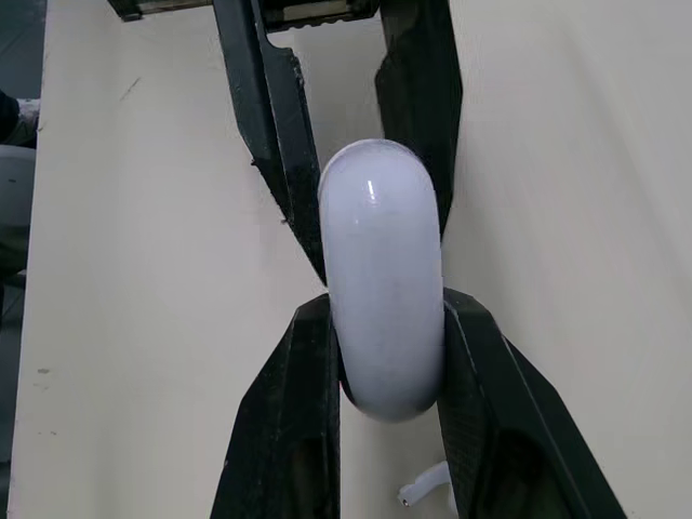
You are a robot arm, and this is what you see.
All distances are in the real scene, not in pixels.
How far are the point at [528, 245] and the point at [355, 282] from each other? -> Looks like 13.3 cm.
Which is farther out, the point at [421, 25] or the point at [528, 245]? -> The point at [528, 245] is further away.
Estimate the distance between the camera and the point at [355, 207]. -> Close to 6.9 cm.
